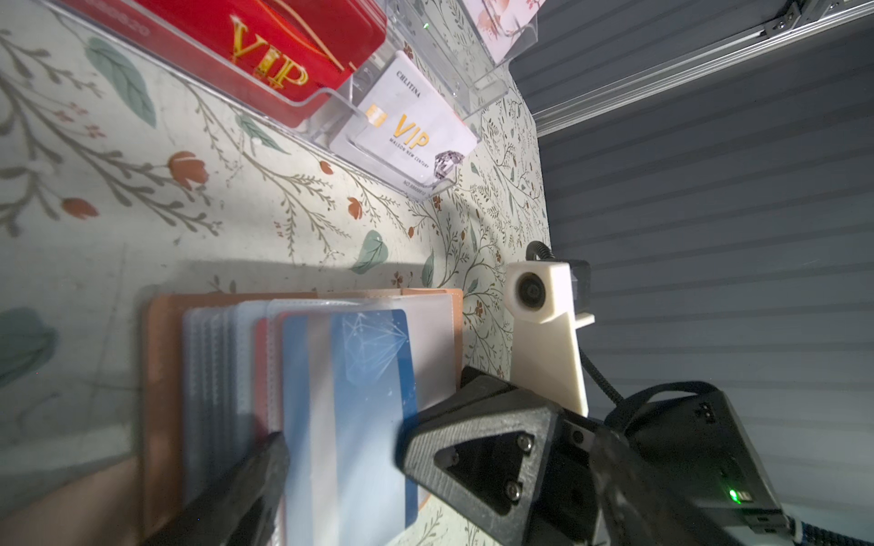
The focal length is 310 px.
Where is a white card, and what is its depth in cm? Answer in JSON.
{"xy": [414, 133], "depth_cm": 17.5}
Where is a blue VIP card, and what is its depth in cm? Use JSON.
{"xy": [347, 359], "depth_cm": 11.5}
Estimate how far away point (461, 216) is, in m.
0.293
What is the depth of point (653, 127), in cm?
63.3
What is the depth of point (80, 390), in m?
0.079
